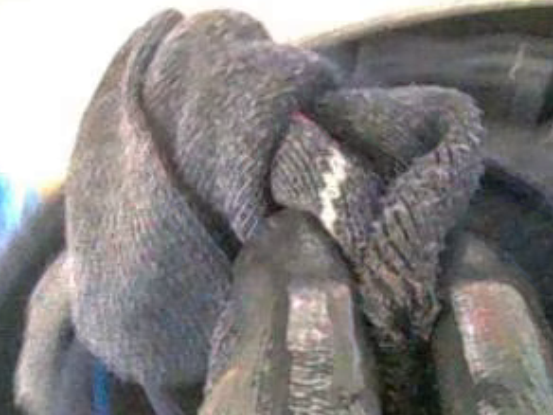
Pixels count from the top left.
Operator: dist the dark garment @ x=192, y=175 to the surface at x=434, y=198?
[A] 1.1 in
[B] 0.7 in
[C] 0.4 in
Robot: A
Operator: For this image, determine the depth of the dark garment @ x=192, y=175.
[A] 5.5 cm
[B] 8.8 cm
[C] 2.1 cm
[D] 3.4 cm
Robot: B
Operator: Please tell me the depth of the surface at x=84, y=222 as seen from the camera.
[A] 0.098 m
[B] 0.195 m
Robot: A
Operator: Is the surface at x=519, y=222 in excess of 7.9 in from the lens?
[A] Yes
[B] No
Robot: B
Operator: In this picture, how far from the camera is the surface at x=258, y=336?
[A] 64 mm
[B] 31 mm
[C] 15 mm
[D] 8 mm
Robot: A
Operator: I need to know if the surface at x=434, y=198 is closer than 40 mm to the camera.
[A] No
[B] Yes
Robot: A
